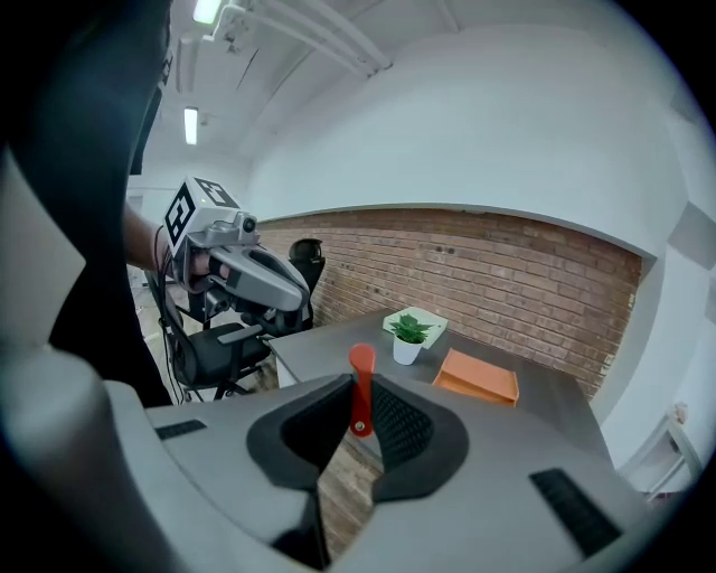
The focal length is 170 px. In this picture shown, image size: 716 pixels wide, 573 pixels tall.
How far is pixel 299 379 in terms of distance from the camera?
0.440 metres

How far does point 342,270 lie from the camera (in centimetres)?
150.8

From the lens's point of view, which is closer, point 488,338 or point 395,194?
point 488,338

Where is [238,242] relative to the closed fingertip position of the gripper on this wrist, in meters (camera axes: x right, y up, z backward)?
(-0.137, 0.109, -0.068)

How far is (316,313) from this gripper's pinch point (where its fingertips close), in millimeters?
1827

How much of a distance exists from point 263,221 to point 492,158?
3.142m

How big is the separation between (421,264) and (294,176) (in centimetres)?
188.4

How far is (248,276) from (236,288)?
0.76 inches

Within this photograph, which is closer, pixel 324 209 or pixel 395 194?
pixel 395 194

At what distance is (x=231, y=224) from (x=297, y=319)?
1.289 m

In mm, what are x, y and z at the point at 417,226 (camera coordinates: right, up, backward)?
(382, 400, -1010)

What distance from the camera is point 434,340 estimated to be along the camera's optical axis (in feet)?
2.505

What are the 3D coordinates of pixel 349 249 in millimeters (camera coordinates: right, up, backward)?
(-75, 347, -1435)

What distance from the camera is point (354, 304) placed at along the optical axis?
56.69 inches

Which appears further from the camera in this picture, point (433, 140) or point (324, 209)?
point (324, 209)

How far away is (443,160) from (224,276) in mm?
1078

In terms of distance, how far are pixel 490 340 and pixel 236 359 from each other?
4.520 feet

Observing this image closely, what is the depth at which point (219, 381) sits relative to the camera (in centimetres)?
71.4

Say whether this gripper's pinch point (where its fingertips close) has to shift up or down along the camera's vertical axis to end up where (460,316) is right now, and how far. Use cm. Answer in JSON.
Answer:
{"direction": "down", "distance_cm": 10.2}

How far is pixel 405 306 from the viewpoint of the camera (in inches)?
43.84

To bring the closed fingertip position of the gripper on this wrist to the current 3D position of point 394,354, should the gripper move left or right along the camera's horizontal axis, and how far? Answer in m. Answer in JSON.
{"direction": "right", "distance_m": 0.142}

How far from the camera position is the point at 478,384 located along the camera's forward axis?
0.392m

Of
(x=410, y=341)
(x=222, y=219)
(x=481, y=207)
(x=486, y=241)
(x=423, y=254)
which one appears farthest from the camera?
(x=423, y=254)

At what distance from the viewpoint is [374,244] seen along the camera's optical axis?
4.121 feet

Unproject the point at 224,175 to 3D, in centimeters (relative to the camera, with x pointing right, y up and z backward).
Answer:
(-318.4, 271.1, -292.2)

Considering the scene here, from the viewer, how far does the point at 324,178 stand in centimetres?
139.7

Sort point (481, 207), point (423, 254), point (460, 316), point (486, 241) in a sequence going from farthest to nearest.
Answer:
point (423, 254) → point (460, 316) → point (486, 241) → point (481, 207)
